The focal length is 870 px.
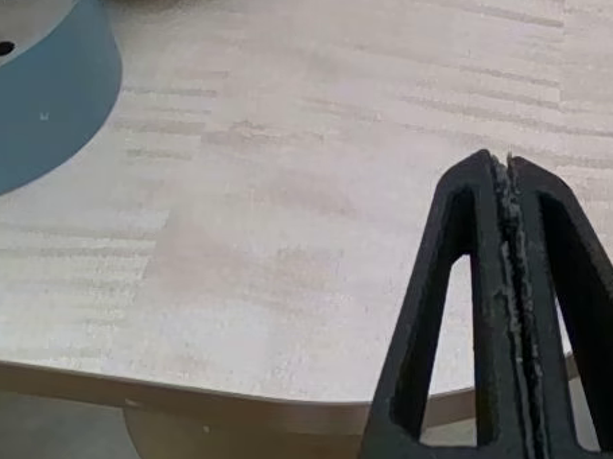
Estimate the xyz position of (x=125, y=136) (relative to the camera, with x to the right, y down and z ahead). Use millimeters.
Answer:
(-66, -35, 341)

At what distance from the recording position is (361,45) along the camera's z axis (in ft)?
1.20

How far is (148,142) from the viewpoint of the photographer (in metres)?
0.34

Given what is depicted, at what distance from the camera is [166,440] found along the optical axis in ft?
3.51

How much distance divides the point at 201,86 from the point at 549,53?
0.14m

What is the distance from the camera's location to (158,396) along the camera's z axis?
11.00 inches

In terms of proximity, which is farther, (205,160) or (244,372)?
(205,160)

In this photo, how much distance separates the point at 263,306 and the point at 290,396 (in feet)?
0.11

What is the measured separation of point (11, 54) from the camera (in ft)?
0.98

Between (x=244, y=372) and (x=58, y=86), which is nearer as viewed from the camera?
(x=244, y=372)

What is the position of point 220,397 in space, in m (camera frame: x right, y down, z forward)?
(-0.025, 0.051, 0.272)

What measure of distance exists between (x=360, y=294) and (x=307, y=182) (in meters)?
0.05

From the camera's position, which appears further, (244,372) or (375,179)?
(375,179)

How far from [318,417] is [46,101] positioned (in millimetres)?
144

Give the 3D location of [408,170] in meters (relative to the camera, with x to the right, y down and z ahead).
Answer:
(0.039, -0.022, 0.321)

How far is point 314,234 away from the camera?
30.5cm

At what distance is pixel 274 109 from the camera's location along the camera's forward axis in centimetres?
34.5

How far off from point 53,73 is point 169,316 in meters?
0.10

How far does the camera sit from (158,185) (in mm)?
325

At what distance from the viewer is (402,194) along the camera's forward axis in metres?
0.31

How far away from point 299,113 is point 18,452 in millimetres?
895
